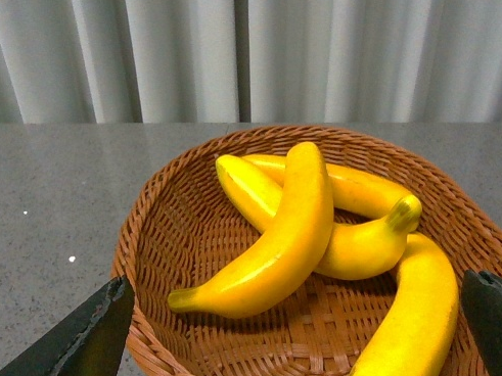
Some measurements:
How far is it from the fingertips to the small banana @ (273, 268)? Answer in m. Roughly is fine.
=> 0.15 m
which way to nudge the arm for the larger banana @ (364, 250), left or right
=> Right
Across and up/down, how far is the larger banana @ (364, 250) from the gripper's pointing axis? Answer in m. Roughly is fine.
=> 0.07 m right, 0.10 m down
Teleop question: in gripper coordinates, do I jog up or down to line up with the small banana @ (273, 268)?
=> Down
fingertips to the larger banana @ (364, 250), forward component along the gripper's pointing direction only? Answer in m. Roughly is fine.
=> 0.14 m
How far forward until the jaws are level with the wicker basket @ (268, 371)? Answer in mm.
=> 83 mm
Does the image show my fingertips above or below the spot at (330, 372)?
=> Above
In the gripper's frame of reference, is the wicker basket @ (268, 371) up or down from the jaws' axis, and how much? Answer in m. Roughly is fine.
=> 0.15 m down
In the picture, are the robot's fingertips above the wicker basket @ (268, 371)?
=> Yes
